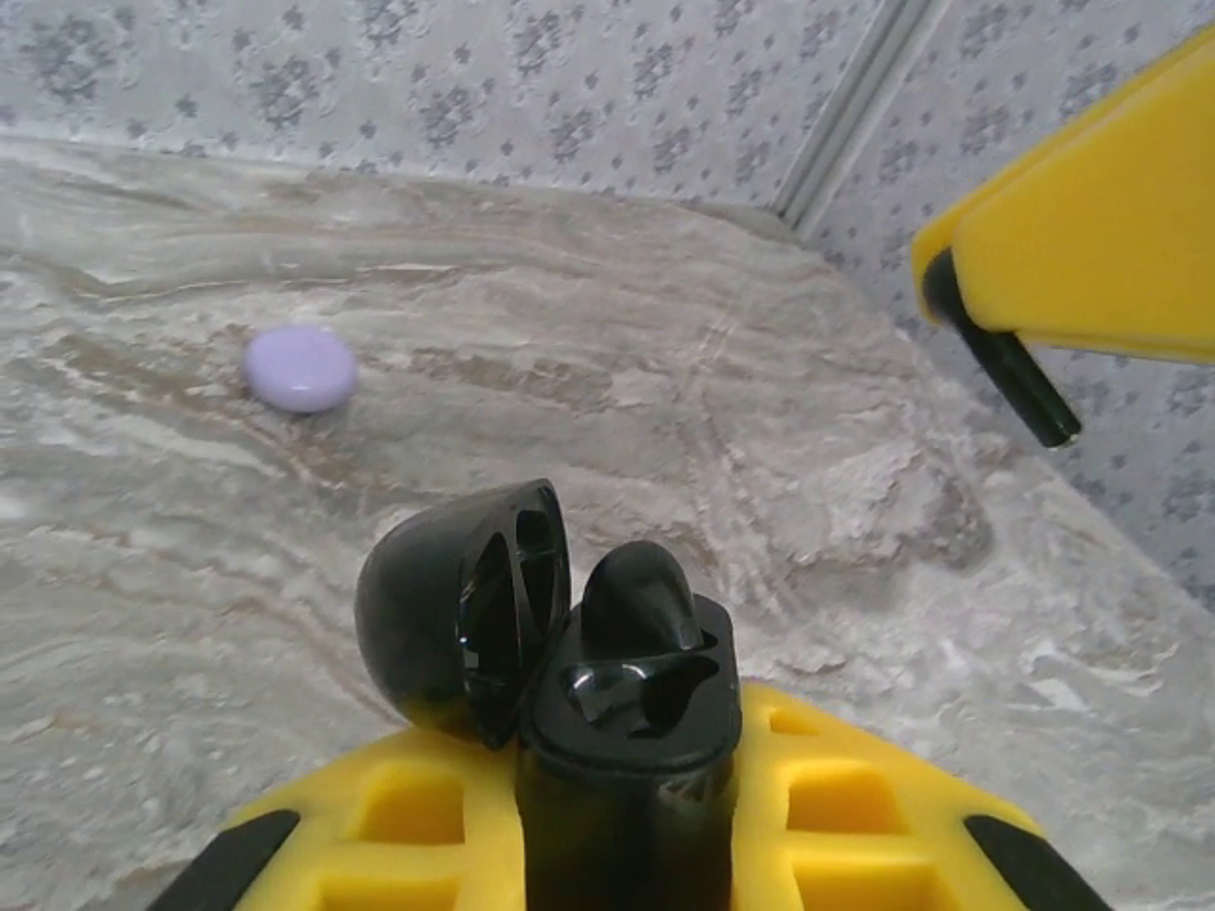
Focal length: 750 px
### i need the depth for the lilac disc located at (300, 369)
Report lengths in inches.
13 in

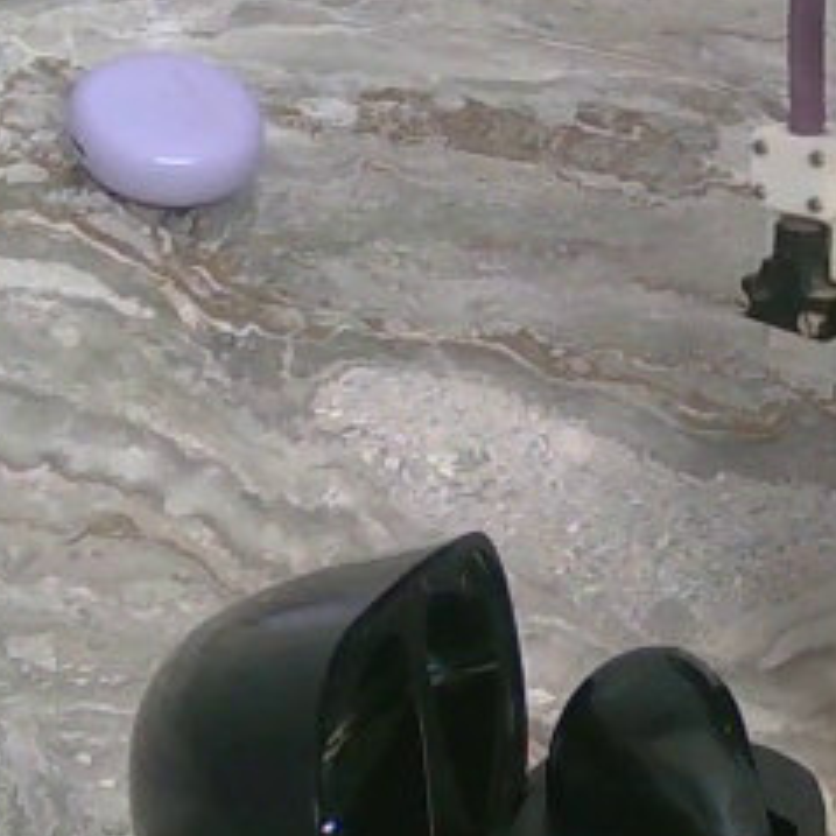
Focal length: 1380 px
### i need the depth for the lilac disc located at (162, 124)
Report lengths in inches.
14 in

